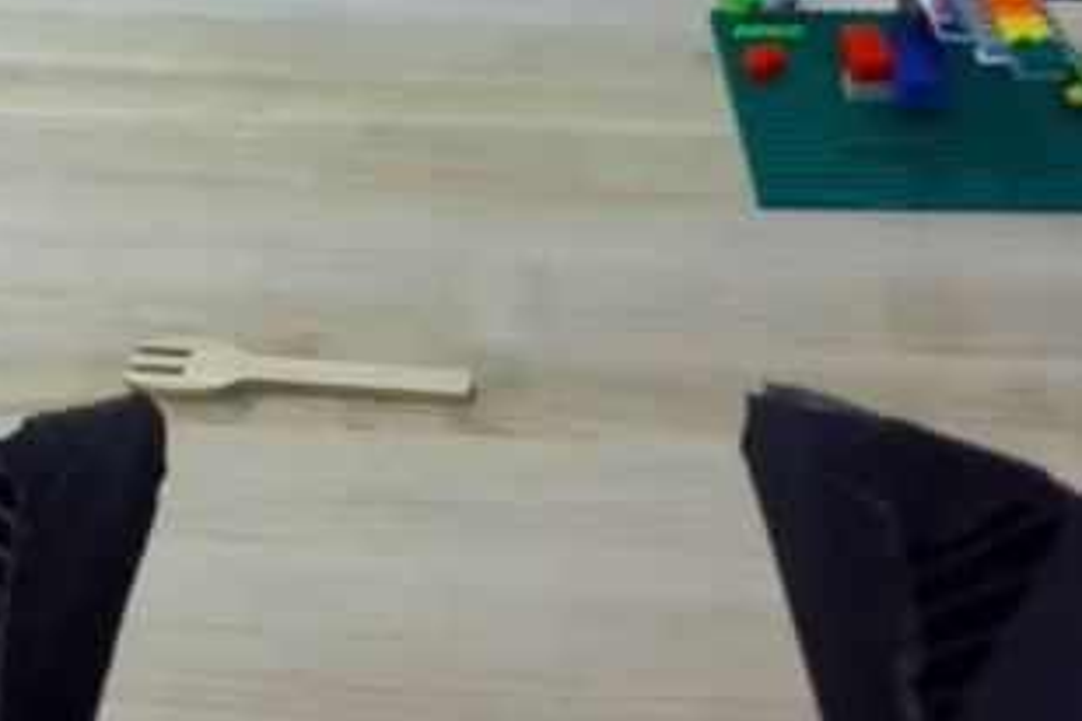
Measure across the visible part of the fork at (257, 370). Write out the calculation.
Real span ≈ 11.4 cm
Endpoints: (127, 367), (474, 376)
Apparent span = √((474 − 127)² + (376 − 367)²) = 347 px
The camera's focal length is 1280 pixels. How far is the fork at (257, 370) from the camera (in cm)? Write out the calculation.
Distance from the camera = focal length × real span / apparent span = 1280 × 11.4 / 347 = 42.1 cm
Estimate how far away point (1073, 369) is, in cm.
43.0
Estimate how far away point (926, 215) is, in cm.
49.8
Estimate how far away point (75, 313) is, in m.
0.450
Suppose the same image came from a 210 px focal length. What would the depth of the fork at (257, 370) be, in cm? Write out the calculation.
Distance from the camera = focal length × real span / apparent span = 210 × 11.4 / 347 = 6.9 cm
